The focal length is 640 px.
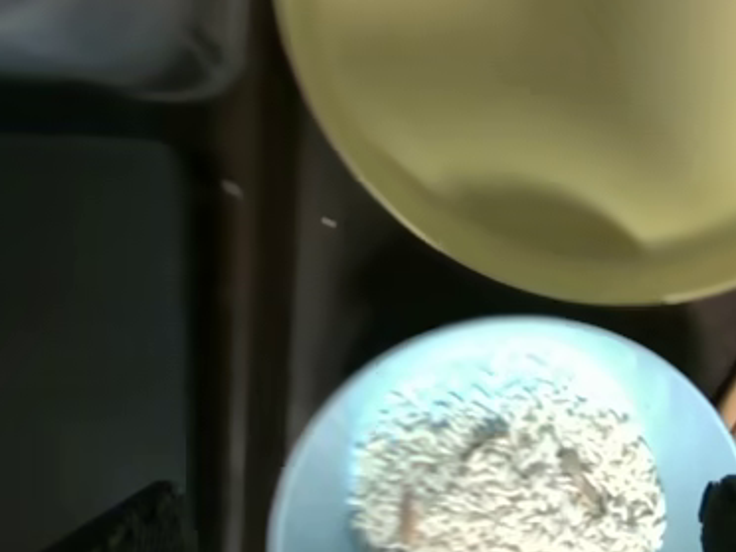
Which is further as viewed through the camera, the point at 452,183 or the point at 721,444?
the point at 452,183

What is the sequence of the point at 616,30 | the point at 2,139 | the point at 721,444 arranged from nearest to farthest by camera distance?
1. the point at 721,444
2. the point at 616,30
3. the point at 2,139

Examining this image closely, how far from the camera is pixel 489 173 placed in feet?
0.621

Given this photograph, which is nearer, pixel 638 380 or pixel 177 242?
pixel 638 380

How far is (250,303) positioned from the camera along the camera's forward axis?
0.200 meters

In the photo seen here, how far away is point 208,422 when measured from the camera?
20.5 cm

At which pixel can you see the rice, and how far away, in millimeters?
(509, 503), 186 millimeters

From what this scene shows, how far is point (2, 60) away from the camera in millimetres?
198

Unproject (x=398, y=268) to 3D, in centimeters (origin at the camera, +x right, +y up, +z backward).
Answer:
(1.0, 0.2, -19.5)

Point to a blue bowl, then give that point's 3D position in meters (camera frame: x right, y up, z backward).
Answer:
[311, 503], at (-0.015, -0.065, -0.184)

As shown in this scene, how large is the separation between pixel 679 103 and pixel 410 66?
80mm

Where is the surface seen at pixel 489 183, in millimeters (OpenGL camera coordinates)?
(37, 28, -189)

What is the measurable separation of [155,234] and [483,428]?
115 mm

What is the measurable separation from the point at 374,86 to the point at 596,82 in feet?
0.214

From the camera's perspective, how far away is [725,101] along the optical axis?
0.587ft

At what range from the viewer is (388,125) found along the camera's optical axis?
19.0 cm

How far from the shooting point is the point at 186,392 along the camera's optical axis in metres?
0.205

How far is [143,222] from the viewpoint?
201mm

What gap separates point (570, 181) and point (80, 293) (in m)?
0.152
